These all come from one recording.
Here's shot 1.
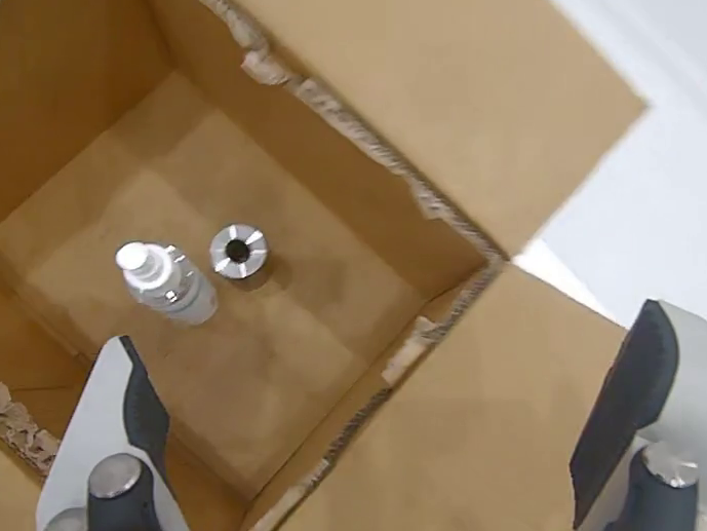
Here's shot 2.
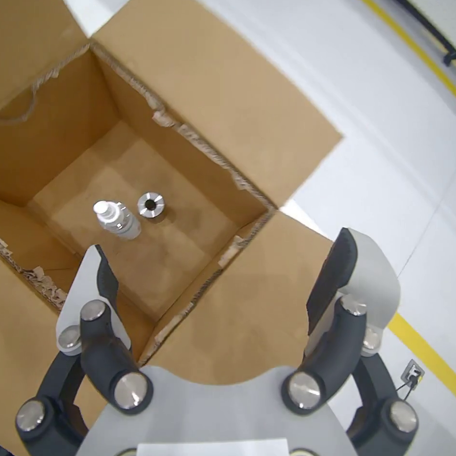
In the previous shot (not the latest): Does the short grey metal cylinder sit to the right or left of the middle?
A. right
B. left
B. left
